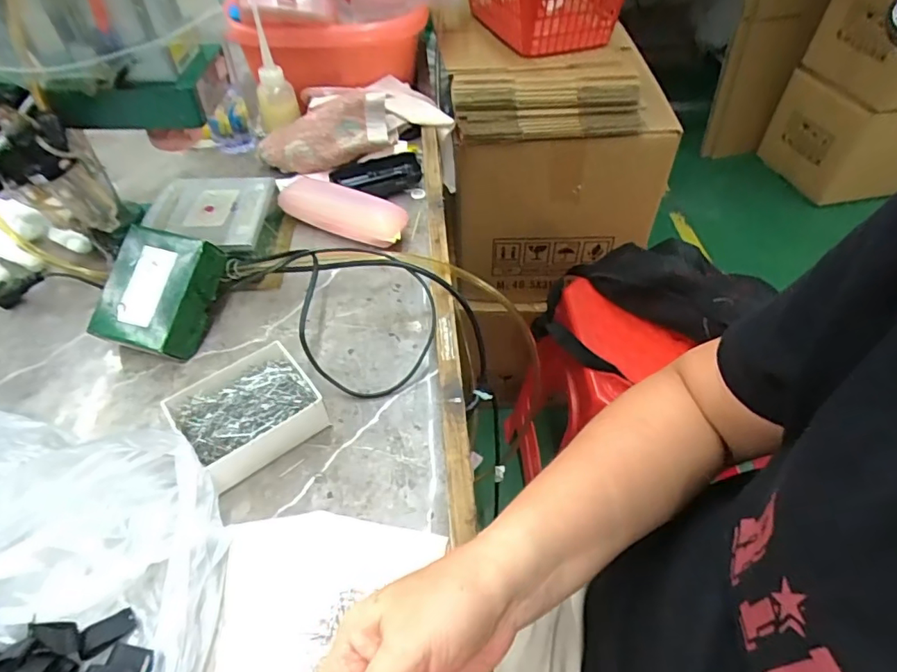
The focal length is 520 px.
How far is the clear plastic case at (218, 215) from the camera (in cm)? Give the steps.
Edge pixels: (141, 224), (277, 224)
Real size: about 14.4 cm
Size in pixels = 277 - 141 = 136 px
Distance = focal length * real size / size in pixels = 520 * 14.4 / 136 = 55.1 cm
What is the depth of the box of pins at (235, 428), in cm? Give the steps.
Edge pixels: (192, 447), (306, 374)
Real size: about 10.8 cm
Size in pixels = sqrt((306 - 192)^2 + (447 - 374)^2) = 135 px
Distance = focal length * real size / size in pixels = 520 * 10.8 / 135 = 41.6 cm
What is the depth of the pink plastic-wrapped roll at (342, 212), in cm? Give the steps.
Edge pixels: (280, 189), (404, 230)
Real size: about 14.7 cm
Size in pixels = sqrt((404 - 280)^2 + (230 - 189)^2) = 131 px
Distance = focal length * real size / size in pixels = 520 * 14.7 / 131 = 58.4 cm
